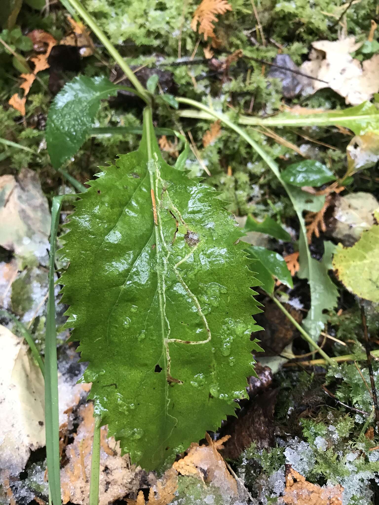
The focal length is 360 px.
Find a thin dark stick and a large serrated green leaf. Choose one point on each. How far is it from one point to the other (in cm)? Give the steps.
Thin dark stick: pixel (285, 68), depth ≈ 15.2 cm
Large serrated green leaf: pixel (158, 305), depth ≈ 10.7 cm
Offset across the image ≈ 10.6 cm
Depth offset = 15.2 - 10.7 = 4.5 cm
Total distance = √(offset across the image² + depth offset²) = √(10.6² + 4.5²) = 11.5 cm
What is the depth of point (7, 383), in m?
0.122
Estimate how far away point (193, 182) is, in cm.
11.4
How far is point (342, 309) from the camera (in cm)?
14.5
